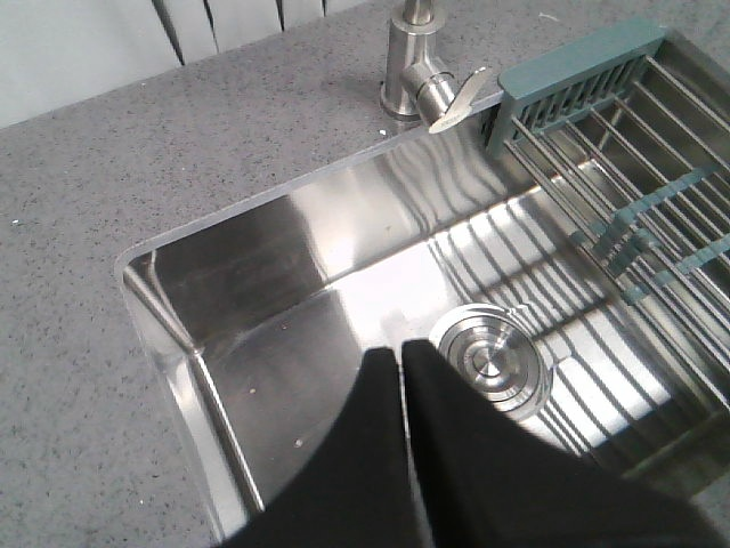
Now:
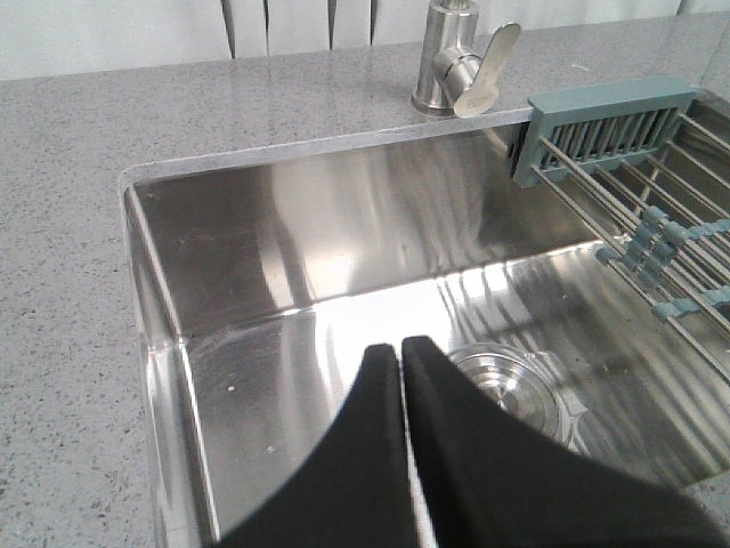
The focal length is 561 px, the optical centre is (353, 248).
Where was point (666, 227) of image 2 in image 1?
[635, 234]
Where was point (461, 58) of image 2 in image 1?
[432, 77]
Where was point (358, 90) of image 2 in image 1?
[324, 94]
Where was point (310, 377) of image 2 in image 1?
[320, 365]
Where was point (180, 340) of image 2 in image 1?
[195, 351]
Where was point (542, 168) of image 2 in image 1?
[514, 141]
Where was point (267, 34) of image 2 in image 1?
[214, 33]
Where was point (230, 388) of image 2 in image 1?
[252, 391]
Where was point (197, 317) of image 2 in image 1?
[207, 330]
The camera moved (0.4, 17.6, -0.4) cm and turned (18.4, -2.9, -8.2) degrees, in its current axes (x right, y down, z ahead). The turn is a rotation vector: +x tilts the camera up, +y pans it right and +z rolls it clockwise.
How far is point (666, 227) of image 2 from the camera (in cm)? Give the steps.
Match in image 1: (635, 234)
Lens distortion: small
Corrected for the turn = (635, 234) rotated by (-18.4, 2.9, 8.2) degrees = (675, 468)
Shift in y = 468 - 227 = 241 px
Pixels from centre = 468 - 248 = 220 px
Depth = (focal length * move down - pixels from centre * move ahead) / shift = (561 * 17.6 - 220 * (-0.4)) / 241 = (9873.6 - (-88)) / 241 = 9961.6 / 241 = 41.3 cm
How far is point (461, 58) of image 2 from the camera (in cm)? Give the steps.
Match in image 1: (432, 77)
Lens distortion: small
Corrected for the turn = (432, 77) rotated by (-18.4, 2.9, 8.2) degrees = (468, 275)
Shift in y = 275 - 58 = 217 px
Pixels from centre = 275 - 248 = 27 px
Depth = (focal length * move down - pixels from centre * move ahead) / shift = (561 * 17.6 - 27 * (-0.4)) / 217 = (9873.6 - (-10.8)) / 217 = 9884.4 / 217 = 45.6 cm
